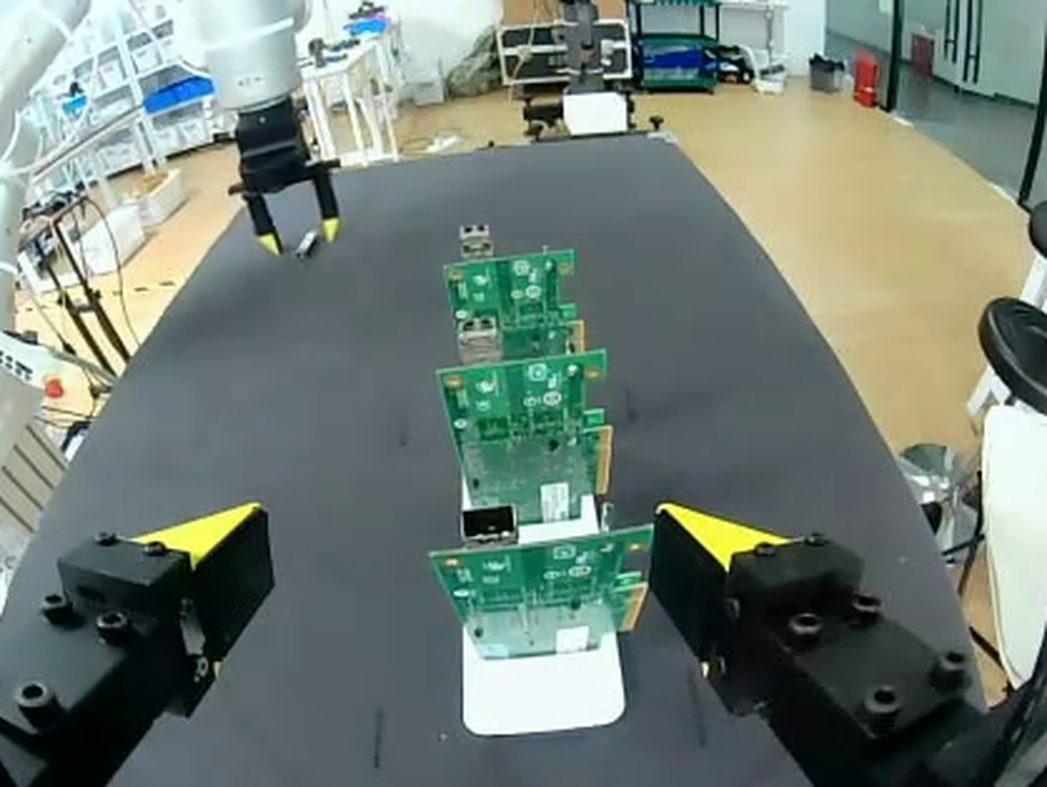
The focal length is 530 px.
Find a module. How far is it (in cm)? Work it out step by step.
Location: (527, 434)
Opposite edges: (457, 450), (609, 432)
Span in the image = sqrt((609 - 457)^2 + (450 - 432)^2) = 153 px
Actual span ≈ 6.8 cm
Depth = focal length * actual span / span in the image = 530 * 6.8 / 153 = 23.6 cm
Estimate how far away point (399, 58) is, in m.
3.404
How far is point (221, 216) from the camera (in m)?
2.802
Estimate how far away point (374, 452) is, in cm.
36.4
